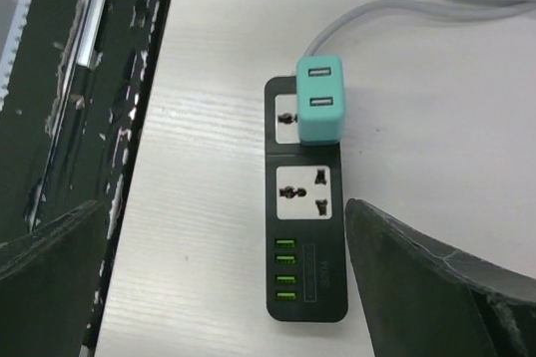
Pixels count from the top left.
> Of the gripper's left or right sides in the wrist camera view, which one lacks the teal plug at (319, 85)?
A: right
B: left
B
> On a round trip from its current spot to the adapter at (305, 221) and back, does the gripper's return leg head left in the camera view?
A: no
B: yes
B
